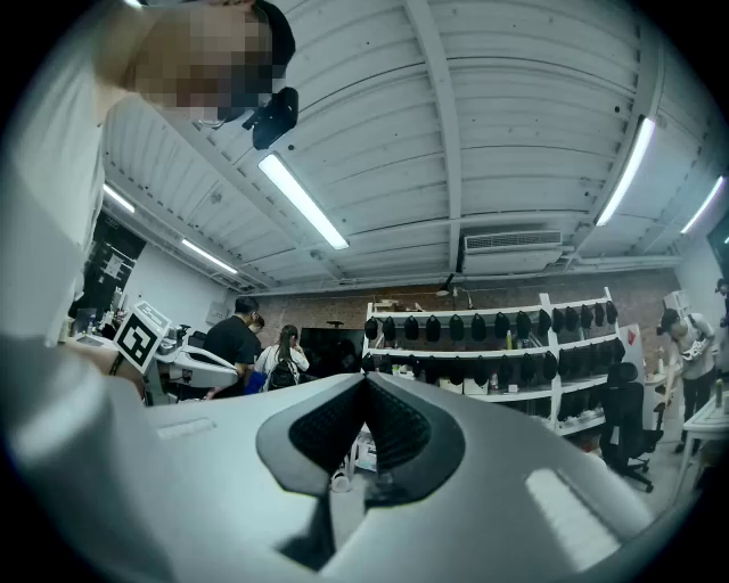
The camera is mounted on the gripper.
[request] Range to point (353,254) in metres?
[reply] It's 2.76 metres away.
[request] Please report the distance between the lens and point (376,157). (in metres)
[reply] Its depth is about 1.29 metres.
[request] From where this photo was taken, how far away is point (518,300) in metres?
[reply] It's about 1.94 metres away.
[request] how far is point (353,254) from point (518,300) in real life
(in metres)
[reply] I get 2.57 metres.
